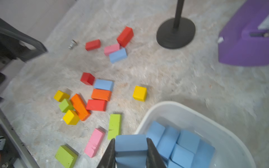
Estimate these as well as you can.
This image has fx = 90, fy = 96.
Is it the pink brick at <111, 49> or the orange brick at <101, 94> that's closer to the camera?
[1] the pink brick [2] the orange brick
[2] the orange brick
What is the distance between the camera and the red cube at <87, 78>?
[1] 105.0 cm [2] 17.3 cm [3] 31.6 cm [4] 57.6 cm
[3] 31.6 cm
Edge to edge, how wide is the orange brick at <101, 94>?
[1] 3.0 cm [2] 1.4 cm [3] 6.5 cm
[1] 3.0 cm
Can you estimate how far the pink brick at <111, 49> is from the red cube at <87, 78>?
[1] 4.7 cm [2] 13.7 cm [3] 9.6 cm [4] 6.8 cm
[2] 13.7 cm
